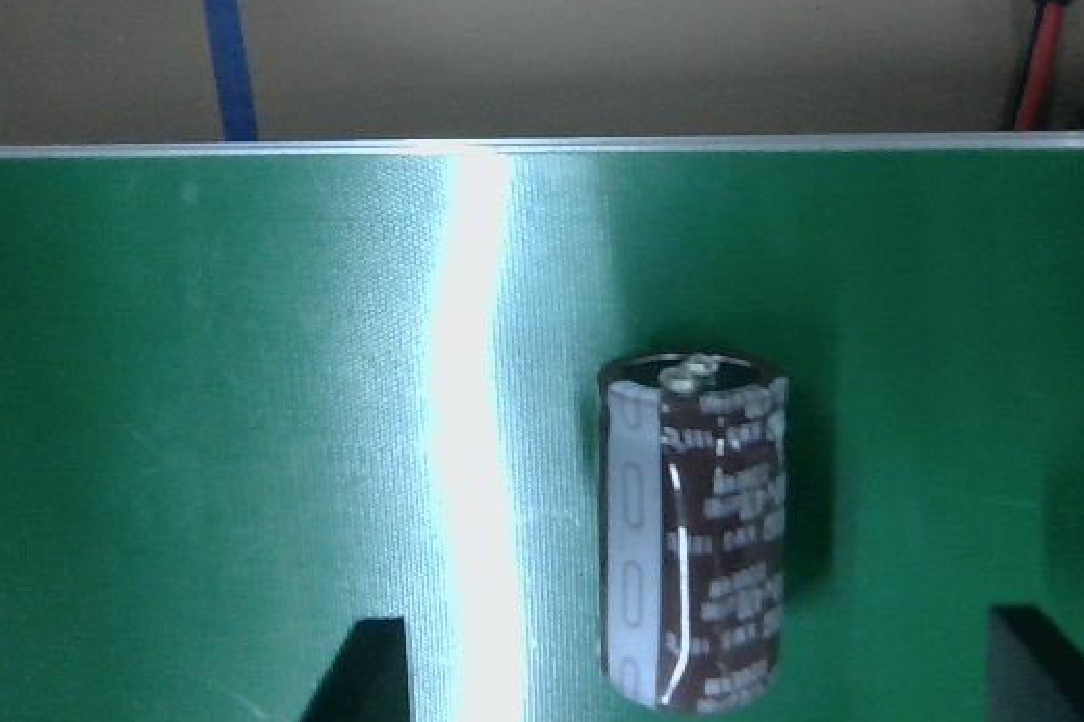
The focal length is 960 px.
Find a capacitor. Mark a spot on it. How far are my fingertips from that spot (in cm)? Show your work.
Where the fingertips would meet: pixel (691, 632), depth ≈ 16.0 cm
Capacitor: pixel (689, 421), depth ≈ 14.6 cm
Forward = object depth - fingertip depth = 14.6 - 16.0 = -1.4 cm
Right of the fingertips ≈ -0.1 cm
Down from the fingertips ≈ -3.7 cm
Total distance = sqrt(forward^2 + right^2 + down^2) = sqrt((-1.4)^2 + (-0.1)^2 + (-3.7)^2) = 4.0 cm
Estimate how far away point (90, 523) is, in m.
0.20
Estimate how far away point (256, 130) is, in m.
0.25
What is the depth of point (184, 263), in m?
0.19
